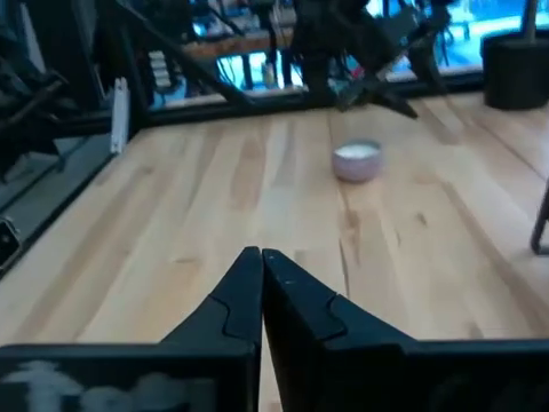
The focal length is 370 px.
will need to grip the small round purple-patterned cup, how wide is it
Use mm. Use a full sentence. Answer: A grasp on the small round purple-patterned cup requires a jaw opening of about 59 mm.
